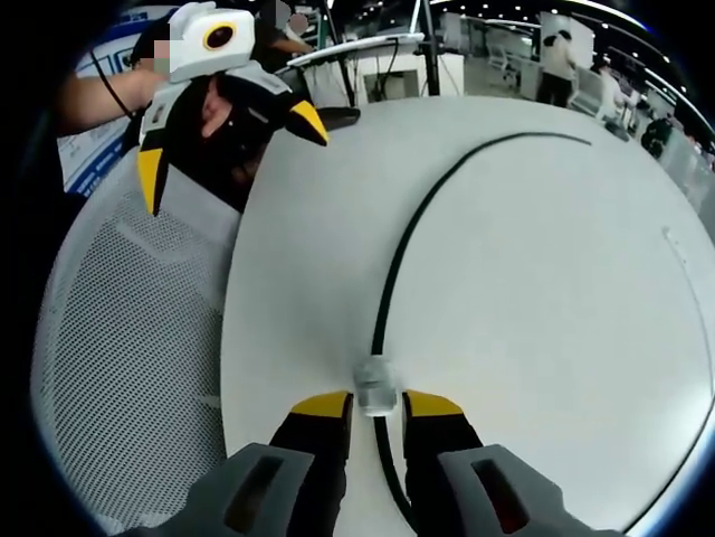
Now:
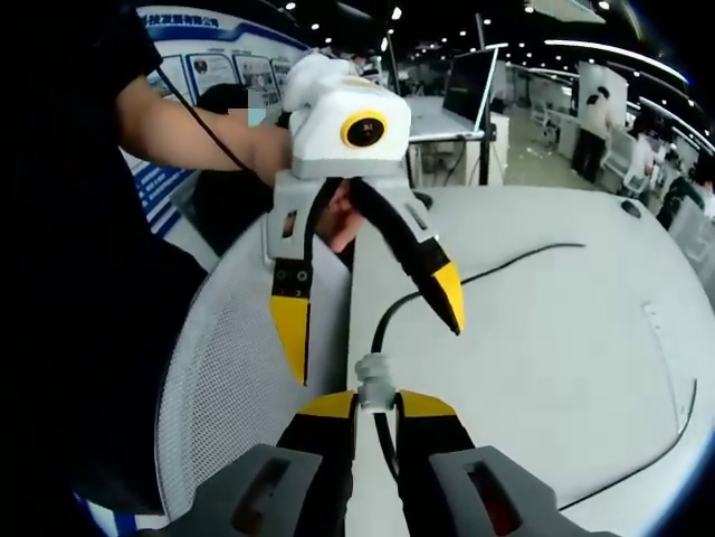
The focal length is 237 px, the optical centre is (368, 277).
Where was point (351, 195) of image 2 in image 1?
moved
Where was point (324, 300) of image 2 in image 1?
[200, 261]
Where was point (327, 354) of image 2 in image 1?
[204, 341]
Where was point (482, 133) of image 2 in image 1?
[421, 35]
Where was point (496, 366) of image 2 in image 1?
[486, 340]
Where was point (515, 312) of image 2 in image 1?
[505, 235]
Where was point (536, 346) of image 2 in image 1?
[553, 292]
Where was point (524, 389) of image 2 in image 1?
[544, 380]
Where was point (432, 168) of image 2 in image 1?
hidden
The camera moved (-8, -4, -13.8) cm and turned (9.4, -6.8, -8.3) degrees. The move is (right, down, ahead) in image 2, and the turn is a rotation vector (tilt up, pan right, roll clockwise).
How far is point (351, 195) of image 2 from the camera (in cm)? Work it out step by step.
Same point in image 1: it moved, so can't triangulate
Estimated depth ≈ 17.3 cm
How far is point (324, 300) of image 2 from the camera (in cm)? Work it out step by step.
Same point in image 1: (200, 261)
Lens distortion: too large to triangulate
Estimated depth ≈ 36.0 cm
